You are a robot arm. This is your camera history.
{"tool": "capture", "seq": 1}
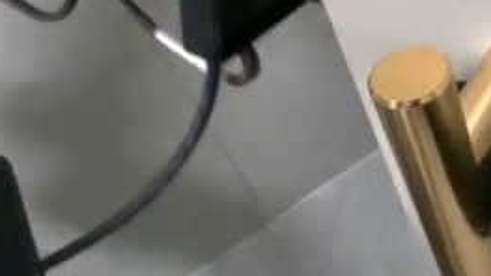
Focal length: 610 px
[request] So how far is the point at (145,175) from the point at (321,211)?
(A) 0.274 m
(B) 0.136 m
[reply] A
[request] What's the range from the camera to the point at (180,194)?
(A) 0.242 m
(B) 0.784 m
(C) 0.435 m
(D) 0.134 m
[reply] B
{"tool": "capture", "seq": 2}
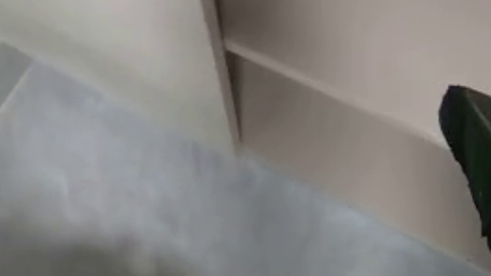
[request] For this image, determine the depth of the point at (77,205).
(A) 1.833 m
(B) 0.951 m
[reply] B
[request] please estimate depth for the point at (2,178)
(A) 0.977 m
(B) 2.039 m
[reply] A
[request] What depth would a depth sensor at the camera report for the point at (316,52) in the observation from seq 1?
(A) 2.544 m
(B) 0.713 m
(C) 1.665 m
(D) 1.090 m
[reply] B
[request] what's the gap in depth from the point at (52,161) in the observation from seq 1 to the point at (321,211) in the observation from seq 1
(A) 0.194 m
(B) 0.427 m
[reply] A
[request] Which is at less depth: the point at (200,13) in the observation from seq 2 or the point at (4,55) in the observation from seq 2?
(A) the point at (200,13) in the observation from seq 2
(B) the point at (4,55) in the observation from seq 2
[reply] A
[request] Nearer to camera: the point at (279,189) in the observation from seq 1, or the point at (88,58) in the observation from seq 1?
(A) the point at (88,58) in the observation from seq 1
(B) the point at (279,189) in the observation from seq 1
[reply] A
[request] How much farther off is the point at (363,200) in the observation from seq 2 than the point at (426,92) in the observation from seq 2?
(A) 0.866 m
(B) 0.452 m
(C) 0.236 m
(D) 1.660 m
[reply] C
